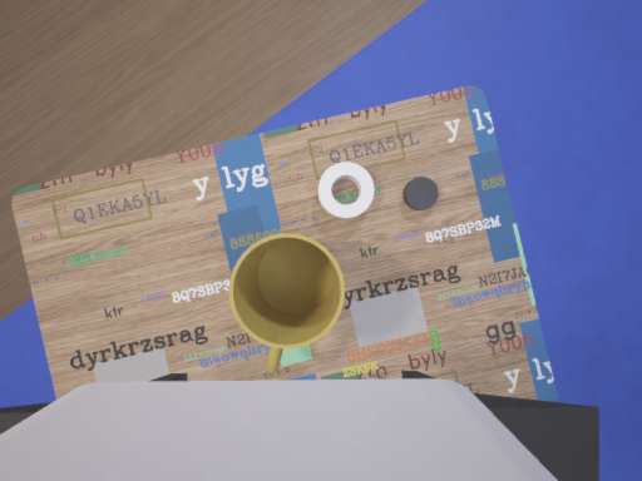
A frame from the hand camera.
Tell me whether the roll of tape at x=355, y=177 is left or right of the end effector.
My answer: right.
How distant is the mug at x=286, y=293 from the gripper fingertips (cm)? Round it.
About 22 cm from the mug at x=286, y=293.
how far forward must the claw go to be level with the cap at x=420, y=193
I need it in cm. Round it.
Still 22 cm.
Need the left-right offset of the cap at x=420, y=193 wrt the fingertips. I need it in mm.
It's 120 mm right.
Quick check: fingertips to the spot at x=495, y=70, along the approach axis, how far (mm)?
About 236 mm.
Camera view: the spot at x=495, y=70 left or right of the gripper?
Right, as far as I can tell.
